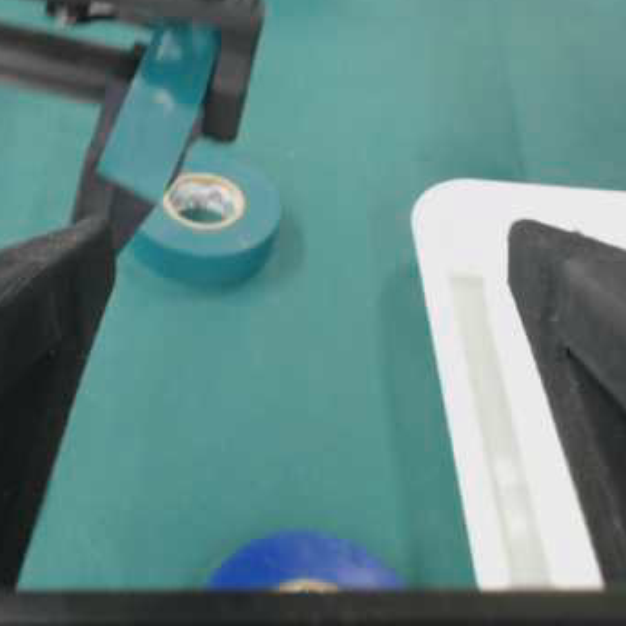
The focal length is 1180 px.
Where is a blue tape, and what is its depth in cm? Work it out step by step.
Pixel: (287, 557)
Endpoints: (305, 532), (305, 579)
Span in pixels = 579 - 532 = 47 px
Real span ≈ 1.6 cm
Distance = focal length × real span / span in pixels = 1180 × 1.6 / 47 = 40.2 cm
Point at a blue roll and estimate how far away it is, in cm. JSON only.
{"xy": [211, 234], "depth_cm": 49.8}
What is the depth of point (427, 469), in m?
0.446
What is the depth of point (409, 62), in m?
0.661
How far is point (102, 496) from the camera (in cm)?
41.3
